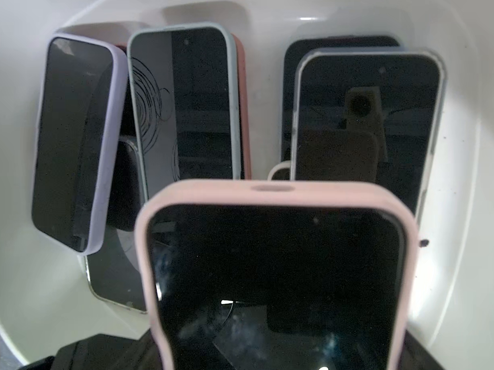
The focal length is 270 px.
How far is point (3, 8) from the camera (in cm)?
17.9
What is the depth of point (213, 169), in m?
0.184
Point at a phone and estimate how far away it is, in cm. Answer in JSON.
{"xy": [84, 84], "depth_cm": 19.7}
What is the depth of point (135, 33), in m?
0.175
